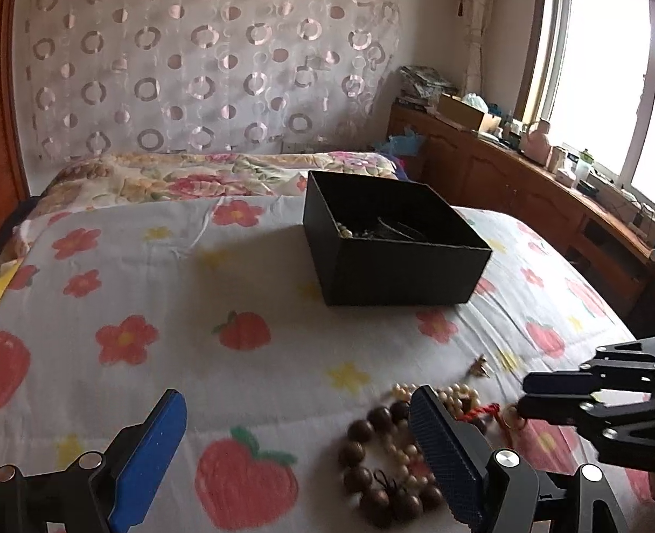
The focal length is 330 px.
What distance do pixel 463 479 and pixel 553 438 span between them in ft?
0.565

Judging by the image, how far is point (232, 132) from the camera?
187.7cm

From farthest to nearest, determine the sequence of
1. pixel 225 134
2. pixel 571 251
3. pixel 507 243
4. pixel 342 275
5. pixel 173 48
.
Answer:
pixel 225 134, pixel 173 48, pixel 571 251, pixel 507 243, pixel 342 275

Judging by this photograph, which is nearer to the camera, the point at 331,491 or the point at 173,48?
the point at 331,491

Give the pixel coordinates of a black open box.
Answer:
(394, 247)

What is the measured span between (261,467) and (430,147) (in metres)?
2.033

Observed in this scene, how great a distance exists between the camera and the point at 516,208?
1.382m

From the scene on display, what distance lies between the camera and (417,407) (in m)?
0.105

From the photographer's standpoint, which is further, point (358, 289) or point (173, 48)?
point (173, 48)

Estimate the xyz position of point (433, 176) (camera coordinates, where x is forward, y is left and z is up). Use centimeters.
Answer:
(188.5, -64.1, 55.2)

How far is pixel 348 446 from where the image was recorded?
14.3 centimetres

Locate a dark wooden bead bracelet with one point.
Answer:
(373, 469)

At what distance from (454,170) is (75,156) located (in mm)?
2228

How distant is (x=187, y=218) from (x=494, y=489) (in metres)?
0.327

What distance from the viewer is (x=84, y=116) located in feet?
4.597

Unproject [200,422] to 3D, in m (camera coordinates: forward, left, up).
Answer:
(0.147, 0.065, -0.079)

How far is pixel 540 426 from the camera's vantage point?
0.176 meters

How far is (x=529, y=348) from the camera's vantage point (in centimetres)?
24.0

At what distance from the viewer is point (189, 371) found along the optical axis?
0.172m
